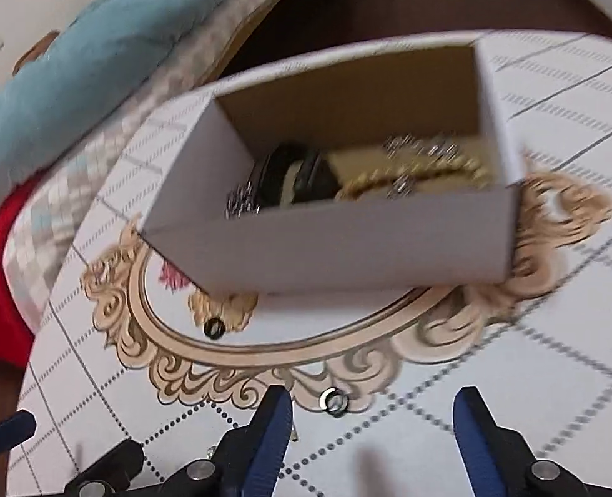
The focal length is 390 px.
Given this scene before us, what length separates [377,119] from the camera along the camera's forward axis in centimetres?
23.9

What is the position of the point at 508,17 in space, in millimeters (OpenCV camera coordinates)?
(723, -937, 1150)

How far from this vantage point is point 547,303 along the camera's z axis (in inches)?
6.06

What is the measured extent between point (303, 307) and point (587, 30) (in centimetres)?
152.9

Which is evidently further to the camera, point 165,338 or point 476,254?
point 165,338

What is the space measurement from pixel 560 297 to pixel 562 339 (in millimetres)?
22

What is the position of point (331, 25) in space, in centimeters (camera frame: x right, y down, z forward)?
(7.3, -100.0, 151.3)

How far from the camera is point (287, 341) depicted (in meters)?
0.20

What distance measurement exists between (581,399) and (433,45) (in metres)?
0.20

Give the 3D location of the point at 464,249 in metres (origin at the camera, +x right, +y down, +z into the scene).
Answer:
(0.066, -0.001, 0.153)

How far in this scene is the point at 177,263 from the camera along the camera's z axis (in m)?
0.20

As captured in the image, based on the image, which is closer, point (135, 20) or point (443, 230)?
point (443, 230)

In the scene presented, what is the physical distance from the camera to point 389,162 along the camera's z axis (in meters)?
0.24

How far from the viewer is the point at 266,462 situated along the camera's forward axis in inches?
3.44

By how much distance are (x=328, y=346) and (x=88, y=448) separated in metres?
0.19

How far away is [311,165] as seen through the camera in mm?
219

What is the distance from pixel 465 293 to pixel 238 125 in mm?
188

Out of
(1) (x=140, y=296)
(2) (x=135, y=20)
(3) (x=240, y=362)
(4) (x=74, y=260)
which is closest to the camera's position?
(3) (x=240, y=362)

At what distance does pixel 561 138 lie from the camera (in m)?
0.20

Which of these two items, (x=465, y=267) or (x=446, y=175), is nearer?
(x=465, y=267)

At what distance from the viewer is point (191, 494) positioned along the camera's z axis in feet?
0.22

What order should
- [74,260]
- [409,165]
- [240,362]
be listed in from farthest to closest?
[74,260]
[409,165]
[240,362]

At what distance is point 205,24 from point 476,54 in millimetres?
655
